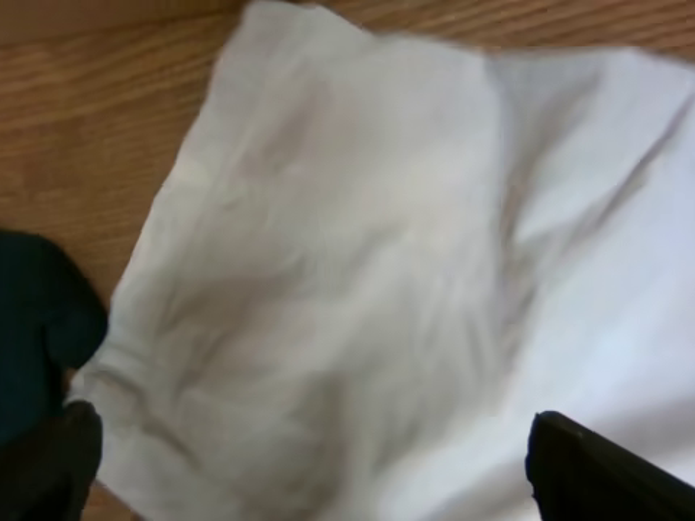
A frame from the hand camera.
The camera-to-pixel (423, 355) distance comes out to 9.6 inches.
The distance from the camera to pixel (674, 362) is 9.8 inches.
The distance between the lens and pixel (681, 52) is 10.1 inches.
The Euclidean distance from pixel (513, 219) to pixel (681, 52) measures 5.0 inches.
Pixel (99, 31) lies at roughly 9.6 inches from the camera.
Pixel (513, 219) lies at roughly 9.8 inches from the camera.
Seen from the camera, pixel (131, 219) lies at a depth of 9.5 inches.
